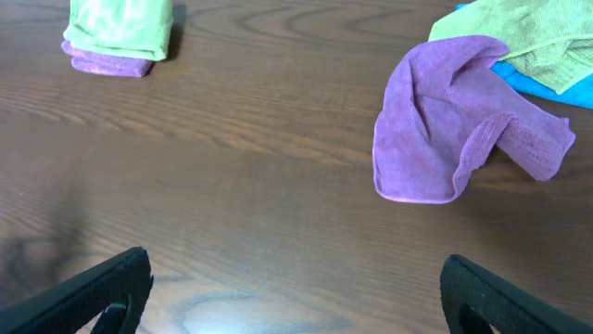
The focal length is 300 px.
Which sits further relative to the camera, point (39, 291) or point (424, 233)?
point (39, 291)

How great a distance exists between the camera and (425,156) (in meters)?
0.350

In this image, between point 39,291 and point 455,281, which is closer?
point 455,281

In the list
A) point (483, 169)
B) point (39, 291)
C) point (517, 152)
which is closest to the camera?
point (517, 152)

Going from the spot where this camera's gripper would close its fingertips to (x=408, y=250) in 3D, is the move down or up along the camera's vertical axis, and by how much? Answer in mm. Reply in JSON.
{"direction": "down", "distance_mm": 60}

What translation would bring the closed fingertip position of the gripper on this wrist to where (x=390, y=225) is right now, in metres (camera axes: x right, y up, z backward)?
(0.113, -0.036, -0.256)

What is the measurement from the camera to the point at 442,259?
0.328 meters

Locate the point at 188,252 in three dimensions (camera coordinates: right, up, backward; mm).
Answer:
(-134, -111, -382)

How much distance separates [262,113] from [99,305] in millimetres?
391

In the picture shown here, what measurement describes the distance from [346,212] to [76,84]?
0.539 meters

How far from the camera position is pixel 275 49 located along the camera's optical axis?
492 mm

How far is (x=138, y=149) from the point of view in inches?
18.16

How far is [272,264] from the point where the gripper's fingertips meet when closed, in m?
0.277

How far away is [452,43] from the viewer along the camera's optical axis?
1.157 ft

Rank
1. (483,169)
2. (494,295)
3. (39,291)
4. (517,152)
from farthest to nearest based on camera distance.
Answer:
(39,291) → (483,169) → (517,152) → (494,295)

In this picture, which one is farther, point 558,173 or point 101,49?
point 101,49

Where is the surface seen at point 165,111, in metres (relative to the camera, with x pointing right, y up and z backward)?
(-0.207, 0.087, -0.483)

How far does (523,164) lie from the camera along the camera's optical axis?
0.330 meters

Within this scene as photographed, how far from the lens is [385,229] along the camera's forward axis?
0.351m

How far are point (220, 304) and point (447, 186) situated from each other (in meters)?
0.298

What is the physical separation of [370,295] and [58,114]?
0.582 m

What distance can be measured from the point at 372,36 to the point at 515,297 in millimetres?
468

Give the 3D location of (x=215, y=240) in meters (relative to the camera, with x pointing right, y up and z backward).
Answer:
(-0.100, -0.095, -0.382)

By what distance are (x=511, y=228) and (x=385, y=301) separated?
16.0cm

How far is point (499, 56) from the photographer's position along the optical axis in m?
0.360

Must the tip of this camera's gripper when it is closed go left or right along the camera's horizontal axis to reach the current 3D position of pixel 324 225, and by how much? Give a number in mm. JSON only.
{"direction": "right", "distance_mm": 38}

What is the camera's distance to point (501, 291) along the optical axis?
70 millimetres
